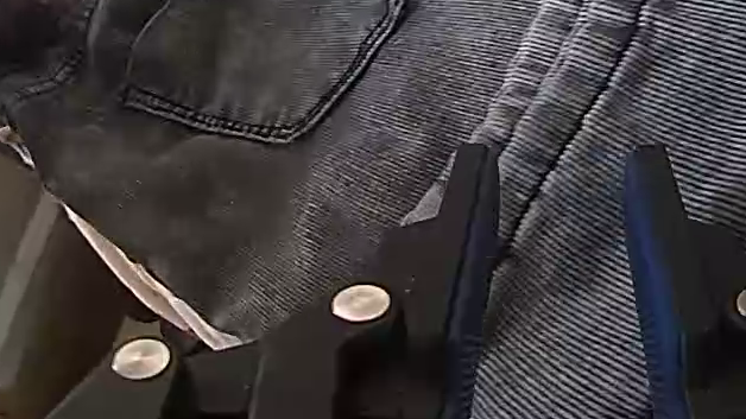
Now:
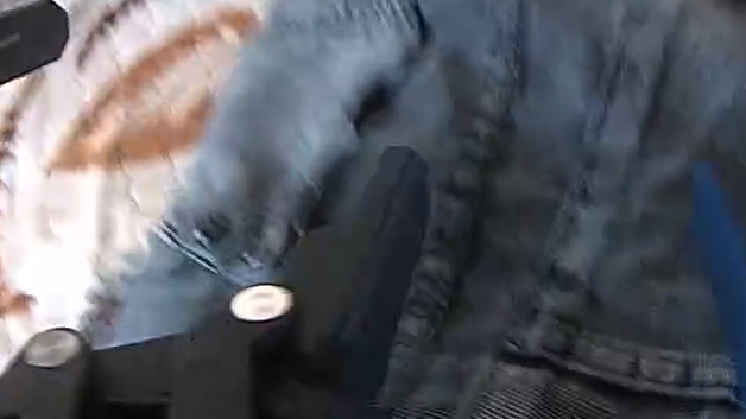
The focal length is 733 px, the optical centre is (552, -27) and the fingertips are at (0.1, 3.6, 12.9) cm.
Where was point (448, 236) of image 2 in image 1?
[597, 177]
